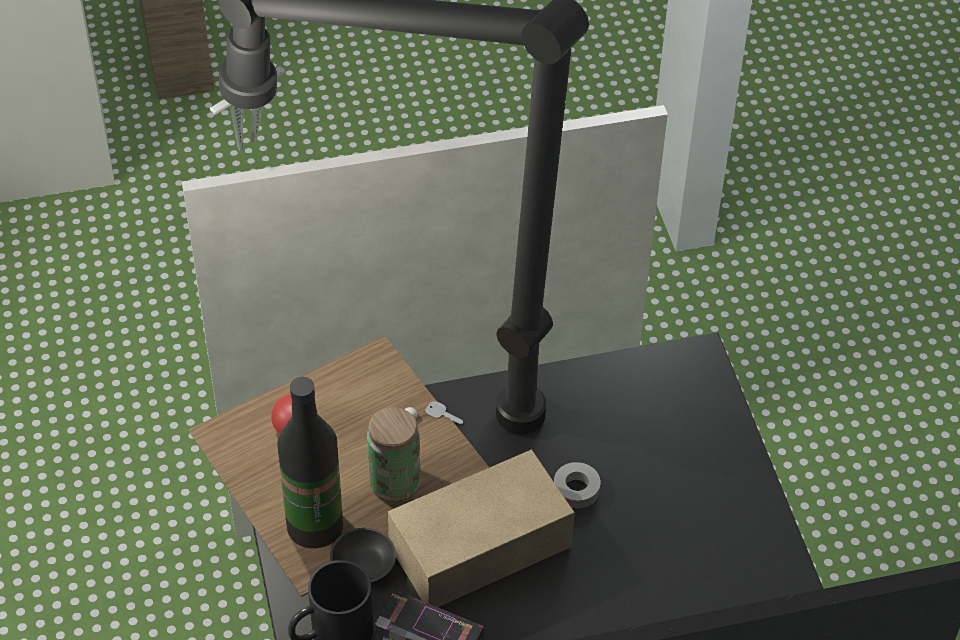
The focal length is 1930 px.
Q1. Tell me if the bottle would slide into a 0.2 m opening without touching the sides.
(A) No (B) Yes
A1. B

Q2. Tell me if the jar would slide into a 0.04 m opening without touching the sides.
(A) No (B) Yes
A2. A

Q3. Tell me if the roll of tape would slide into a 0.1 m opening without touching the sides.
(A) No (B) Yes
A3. B

